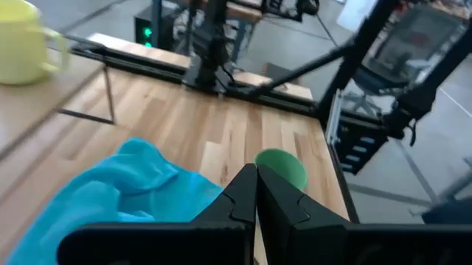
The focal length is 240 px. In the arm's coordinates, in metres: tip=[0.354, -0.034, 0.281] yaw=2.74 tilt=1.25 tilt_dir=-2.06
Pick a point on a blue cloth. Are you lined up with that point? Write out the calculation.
Blue cloth: pixel (135, 188)
Where the gripper would land if lowered vertically: below the image
Error right in the image: about -0.119 m
Error up in the image: about 0.170 m
Image right, in the arm's axes = (cos(yaw), sin(yaw)) = (cos(2.74), sin(2.74)) = (-0.920, 0.391)
Image up, in the arm's axes = (-sin(yaw), cos(yaw)) = (-0.391, -0.920)
Move = error right * image right + error up * image up = -0.119 * (-0.920, 0.391) + 0.170 * (-0.391, -0.920) = (0.043, -0.203) m
Target = tip + move = (0.354, -0.034) + (0.043, -0.203) = (0.397, -0.237) m
Distance to move = sqrt(0.043^2 + (-0.203)^2) = 0.208 m
Lined up (within 0.02 m)? 0.208 >= 0.02, so no
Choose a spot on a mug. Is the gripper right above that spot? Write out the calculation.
Mug: pixel (25, 65)
Where the gripper would land if lowered vertically: below the image
Error right in the image: about -0.272 m
Error up in the image: about 0.227 m
Image right, in the arm's axes = (cos(yaw), sin(yaw)) = (cos(2.74), sin(2.74)) = (-0.920, 0.391)
Image up, in the arm's axes = (-sin(yaw), cos(yaw)) = (-0.391, -0.920)
Move = error right * image right + error up * image up = -0.272 * (-0.920, 0.391) + 0.227 * (-0.391, -0.920) = (0.161, -0.315) m
Target = tip + move = (0.354, -0.034) + (0.161, -0.315) = (0.515, -0.349) m
Distance to move = sqrt(0.161^2 + (-0.315)^2) = 0.354 m
Lined up (within 0.02 m)? 0.354 >= 0.02, so no
